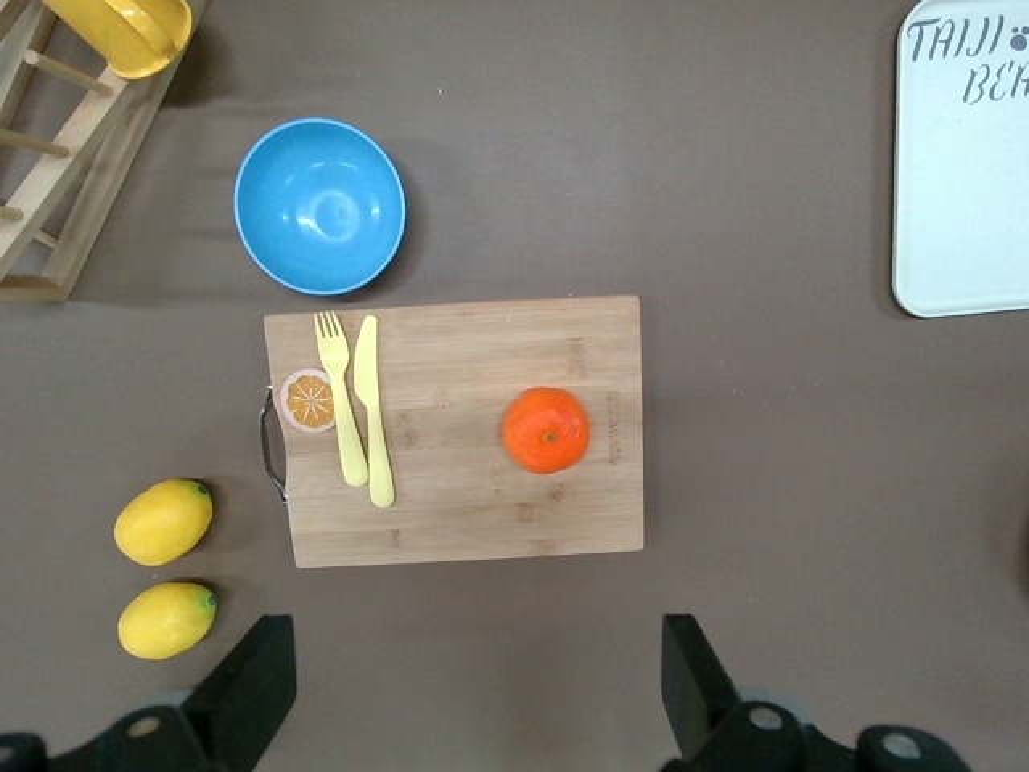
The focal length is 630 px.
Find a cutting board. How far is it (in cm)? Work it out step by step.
Location: (455, 362)
Endpoints: (283, 440), (641, 423)
Size in pixels = sqrt((641 - 283)^2 + (440 - 423)^2) = 358 px
Physical size: about 32.4 cm
Depth = focal length * physical size / size in pixels = 630 * 32.4 / 358 = 57.0 cm
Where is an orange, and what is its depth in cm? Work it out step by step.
Location: (544, 422)
Endpoints: (504, 430), (589, 430)
Size in pixels = 589 - 504 = 85 px
Physical size: about 7.0 cm
Depth = focal length * physical size / size in pixels = 630 * 7.0 / 85 = 51.9 cm
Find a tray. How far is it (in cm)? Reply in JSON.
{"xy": [962, 49], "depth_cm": 52.2}
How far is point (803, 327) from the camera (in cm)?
56.3
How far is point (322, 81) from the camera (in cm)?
52.1
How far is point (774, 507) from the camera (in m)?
0.593
